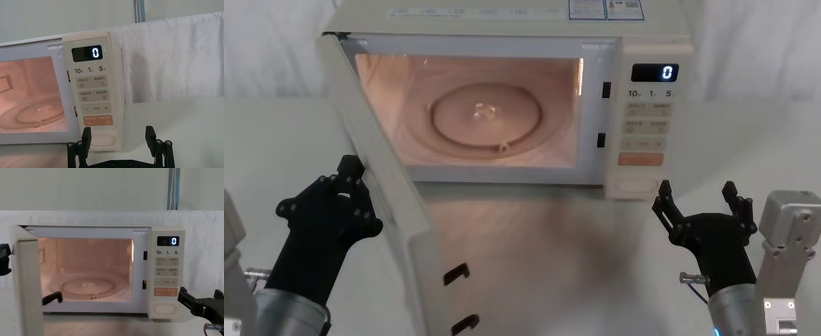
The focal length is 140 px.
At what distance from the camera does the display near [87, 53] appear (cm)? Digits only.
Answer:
23.5
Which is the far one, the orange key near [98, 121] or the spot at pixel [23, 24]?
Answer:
spot at pixel [23, 24]
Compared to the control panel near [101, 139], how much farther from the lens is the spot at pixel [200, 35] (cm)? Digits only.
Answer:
23.9
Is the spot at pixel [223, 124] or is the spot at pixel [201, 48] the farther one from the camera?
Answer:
spot at pixel [201, 48]
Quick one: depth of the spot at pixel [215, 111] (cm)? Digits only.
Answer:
41.8
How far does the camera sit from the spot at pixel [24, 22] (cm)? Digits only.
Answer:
75.3
